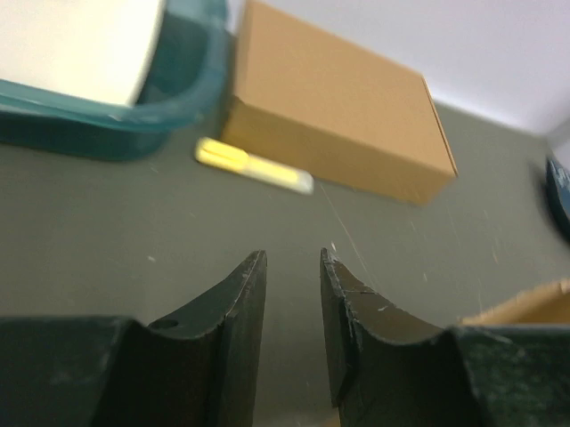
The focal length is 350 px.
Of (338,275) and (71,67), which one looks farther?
(71,67)

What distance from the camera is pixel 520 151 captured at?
65.2cm

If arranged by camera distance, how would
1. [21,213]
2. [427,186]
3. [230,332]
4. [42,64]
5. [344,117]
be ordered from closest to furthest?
[230,332] → [21,213] → [42,64] → [344,117] → [427,186]

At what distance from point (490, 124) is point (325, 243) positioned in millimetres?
514

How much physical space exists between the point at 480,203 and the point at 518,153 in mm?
233

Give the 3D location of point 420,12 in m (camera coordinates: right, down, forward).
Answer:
(0.191, -0.294, 0.502)

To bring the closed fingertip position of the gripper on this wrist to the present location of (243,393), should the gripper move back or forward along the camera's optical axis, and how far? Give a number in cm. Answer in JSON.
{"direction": "back", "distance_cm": 6.5}

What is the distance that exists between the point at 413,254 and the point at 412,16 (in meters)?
0.359

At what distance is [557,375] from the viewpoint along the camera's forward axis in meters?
0.030

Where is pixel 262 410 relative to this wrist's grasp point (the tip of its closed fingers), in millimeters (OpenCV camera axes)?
(-20, 119, 93)

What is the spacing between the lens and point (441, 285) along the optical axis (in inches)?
14.91

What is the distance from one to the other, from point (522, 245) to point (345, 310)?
51.4 centimetres

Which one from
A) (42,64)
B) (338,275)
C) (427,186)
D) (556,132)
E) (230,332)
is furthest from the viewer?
(556,132)

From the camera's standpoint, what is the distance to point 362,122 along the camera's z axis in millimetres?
365

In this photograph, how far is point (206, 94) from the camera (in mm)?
259

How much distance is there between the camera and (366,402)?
63mm

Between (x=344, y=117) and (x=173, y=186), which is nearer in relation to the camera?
(x=173, y=186)

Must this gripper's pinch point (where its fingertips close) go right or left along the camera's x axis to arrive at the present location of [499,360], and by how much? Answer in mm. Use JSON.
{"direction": "right", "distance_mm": 18}

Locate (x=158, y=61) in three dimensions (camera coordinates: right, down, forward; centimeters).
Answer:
(-13.2, -15.4, 35.0)

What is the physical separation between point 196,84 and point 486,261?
1.297 ft

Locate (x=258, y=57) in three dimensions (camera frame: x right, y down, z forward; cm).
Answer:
(-3.1, -15.7, 34.7)

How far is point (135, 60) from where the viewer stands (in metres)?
0.290

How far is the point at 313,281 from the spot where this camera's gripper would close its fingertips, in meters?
0.171

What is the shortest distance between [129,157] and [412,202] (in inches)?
12.52

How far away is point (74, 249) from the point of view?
9.64 inches

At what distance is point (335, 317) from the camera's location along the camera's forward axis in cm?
8.8

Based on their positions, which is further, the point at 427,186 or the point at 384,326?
the point at 427,186
